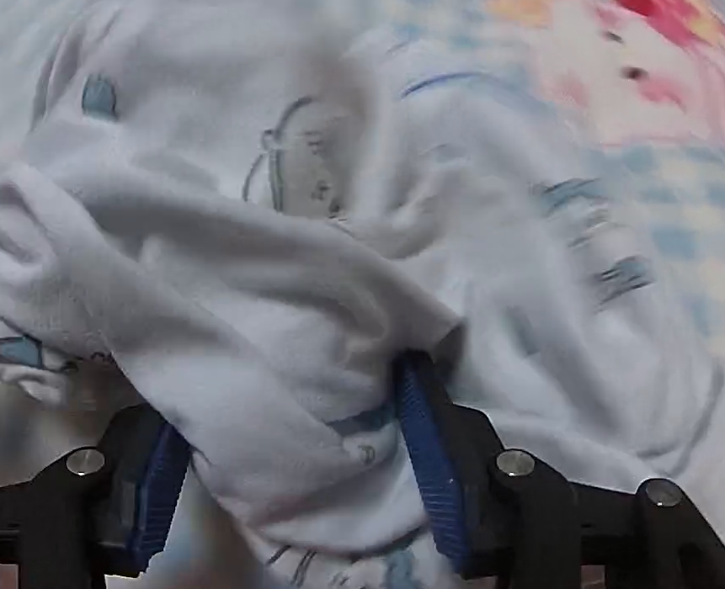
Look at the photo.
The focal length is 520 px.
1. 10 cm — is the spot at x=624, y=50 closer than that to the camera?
no
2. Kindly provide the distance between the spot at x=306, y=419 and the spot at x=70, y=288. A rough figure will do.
5 cm
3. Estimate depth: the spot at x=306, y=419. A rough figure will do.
10 cm
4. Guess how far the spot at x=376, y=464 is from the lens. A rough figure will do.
11 cm
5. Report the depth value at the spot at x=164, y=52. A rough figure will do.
11 cm
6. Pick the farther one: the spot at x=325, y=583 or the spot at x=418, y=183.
the spot at x=418, y=183
